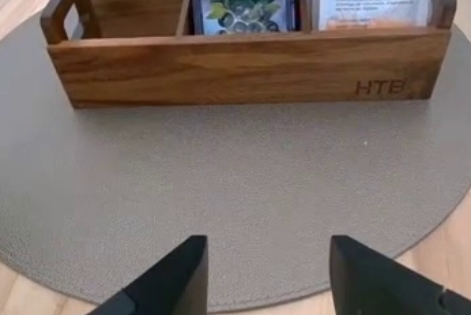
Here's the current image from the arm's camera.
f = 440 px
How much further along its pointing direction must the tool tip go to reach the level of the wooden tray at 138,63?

Close to 18.4 cm.

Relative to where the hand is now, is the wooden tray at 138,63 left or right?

I'd say left.

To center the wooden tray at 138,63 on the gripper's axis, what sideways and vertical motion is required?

Shift 6.8 cm left and 3.1 cm up.

